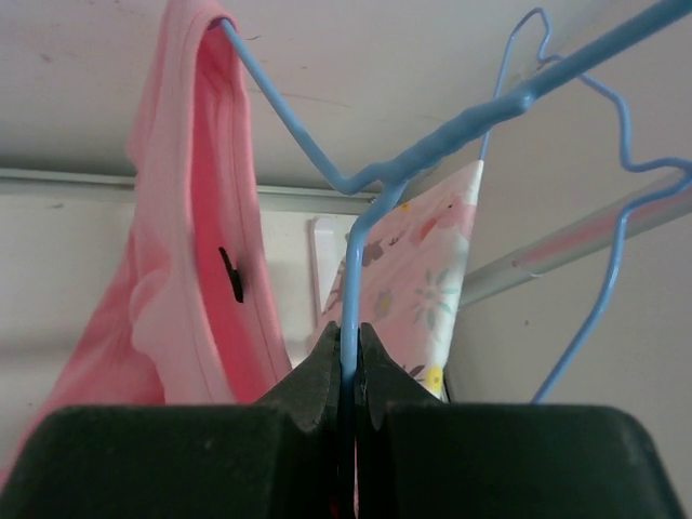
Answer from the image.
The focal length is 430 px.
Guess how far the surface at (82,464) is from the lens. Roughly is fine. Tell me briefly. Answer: Around 31 millimeters.
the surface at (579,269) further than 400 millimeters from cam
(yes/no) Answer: yes
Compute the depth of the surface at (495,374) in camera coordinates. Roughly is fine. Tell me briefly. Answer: 600 millimeters.
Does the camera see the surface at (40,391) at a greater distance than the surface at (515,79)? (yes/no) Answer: no
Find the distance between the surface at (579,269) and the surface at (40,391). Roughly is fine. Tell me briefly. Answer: Straight line: 572 millimeters.
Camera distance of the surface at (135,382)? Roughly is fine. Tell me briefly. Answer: Maybe 414 millimeters.
